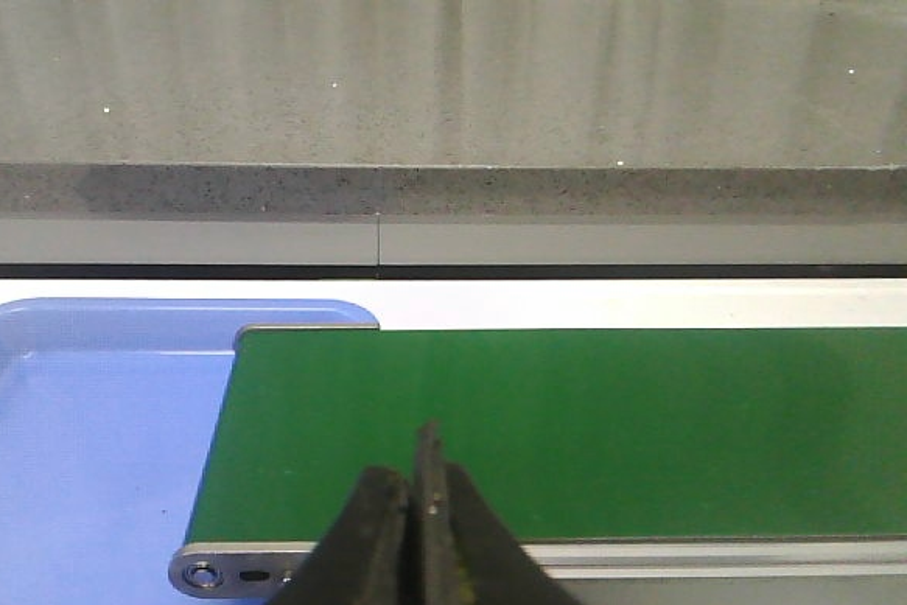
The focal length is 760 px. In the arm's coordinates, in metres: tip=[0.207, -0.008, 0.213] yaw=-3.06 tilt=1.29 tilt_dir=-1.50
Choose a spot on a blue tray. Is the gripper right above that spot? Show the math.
Blue tray: at (64, 412)
Going straight down, the gripper lands: below the image
Gap right in the image ≈ -0.192 m
Gap up in the image ≈ 0.271 m
Image right, in the arm's axes = (cos(yaw), sin(yaw)) = (cos(-3.06), sin(-3.06)) = (-0.997, -0.082)
Image up, in the arm's axes = (-sin(yaw), cos(yaw)) = (0.082, -0.997)
Move = gap right × image right + gap up × image up = -0.192 × (-0.997, -0.082) + 0.271 × (0.082, -0.997) = (0.214, -0.254) m
Goal = tip + move = (0.207, -0.008) + (0.214, -0.254) = (0.421, -0.262) m
Distance to move = √(0.214² + (-0.254)²) = 0.332 m
Lined up (within 0.02 m)? 0.332 ≥ 0.02, so no
